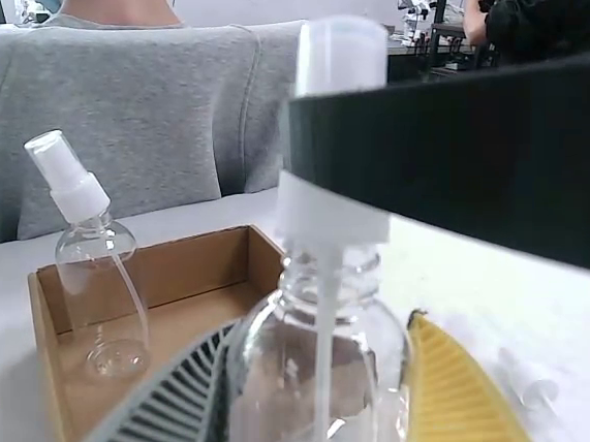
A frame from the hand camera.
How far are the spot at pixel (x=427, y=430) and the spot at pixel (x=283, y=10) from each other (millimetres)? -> About 3145 millimeters.
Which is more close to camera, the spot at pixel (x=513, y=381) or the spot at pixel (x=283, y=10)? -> I'd say the spot at pixel (x=513, y=381).
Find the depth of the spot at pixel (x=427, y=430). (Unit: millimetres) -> Approximately 85 millimeters.
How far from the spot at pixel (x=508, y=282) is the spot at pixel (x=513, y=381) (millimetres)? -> About 130 millimeters, straight-line.
